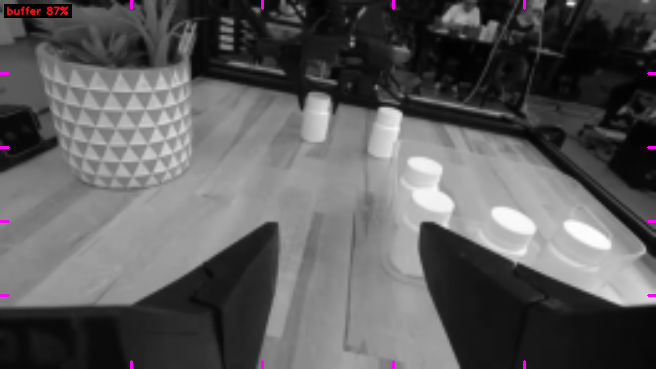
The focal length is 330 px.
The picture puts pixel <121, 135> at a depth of 31.5 centimeters.
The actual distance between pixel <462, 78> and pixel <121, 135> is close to 402.7 centimeters.
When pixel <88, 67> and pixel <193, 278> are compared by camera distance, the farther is pixel <88, 67>.
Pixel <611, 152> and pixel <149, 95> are 425.9 centimeters apart.
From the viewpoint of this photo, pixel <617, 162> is 297.9 centimeters away.
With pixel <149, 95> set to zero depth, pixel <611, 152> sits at 299.1 centimeters.
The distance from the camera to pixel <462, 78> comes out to 376.3 centimeters.
